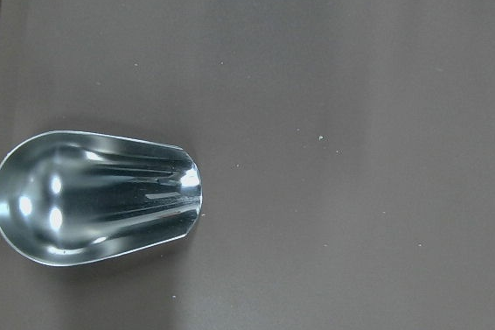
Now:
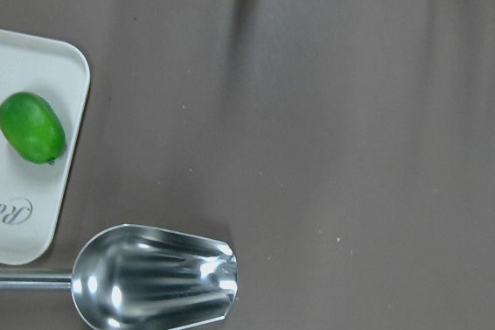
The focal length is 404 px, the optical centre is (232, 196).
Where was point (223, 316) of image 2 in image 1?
[184, 234]
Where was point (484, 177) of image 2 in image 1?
out of view
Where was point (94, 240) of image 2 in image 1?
[15, 151]
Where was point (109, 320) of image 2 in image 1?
[47, 247]
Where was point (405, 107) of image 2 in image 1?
out of view
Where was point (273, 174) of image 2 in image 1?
[237, 62]
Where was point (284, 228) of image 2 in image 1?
[254, 127]
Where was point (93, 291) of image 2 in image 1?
[26, 215]
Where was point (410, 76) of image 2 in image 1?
out of view
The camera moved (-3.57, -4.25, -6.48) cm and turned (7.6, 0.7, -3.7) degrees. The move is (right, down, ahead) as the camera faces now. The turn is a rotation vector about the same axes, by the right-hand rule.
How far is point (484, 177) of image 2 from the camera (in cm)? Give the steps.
Match in image 1: out of view, so can't triangulate
Depth ≈ 41.0 cm
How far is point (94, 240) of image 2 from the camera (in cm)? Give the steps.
Match in image 1: (15, 151)
Lens distortion: small
Corrected for the turn = (15, 151) rotated by (-7.6, -0.7, 3.7) degrees = (12, 191)
Parallax in x = 12 - 94 = -82 px
Pixels from centre = 12 - 232 = -220 px
Depth = (focal length · move right - pixels from centre · move ahead) / parallax = (404 · (-3.57) - (-220) · (-6.48)) / (-82) = (-1442.28 - 1425.6) / (-82) = -2867.88 / (-82) = 35.0 cm
